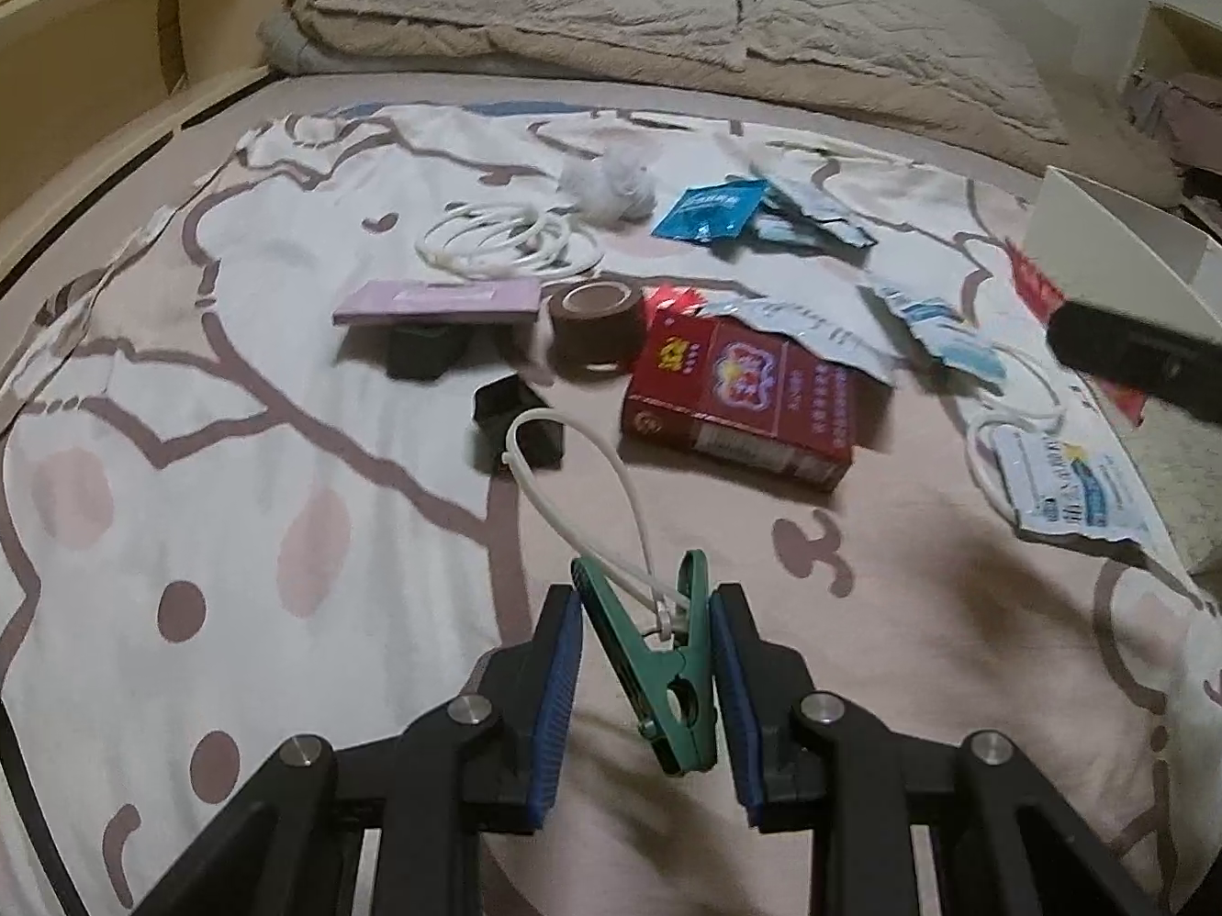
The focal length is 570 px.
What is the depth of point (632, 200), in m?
0.337
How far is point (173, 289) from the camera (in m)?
0.240
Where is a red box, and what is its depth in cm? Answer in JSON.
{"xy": [719, 388], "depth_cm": 20.9}
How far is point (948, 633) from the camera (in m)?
0.174
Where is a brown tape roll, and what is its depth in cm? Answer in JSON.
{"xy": [597, 318], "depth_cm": 22.6}
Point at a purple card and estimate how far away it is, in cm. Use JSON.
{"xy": [387, 301], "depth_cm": 23.6}
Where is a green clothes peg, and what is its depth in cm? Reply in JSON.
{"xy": [668, 687], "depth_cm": 10.6}
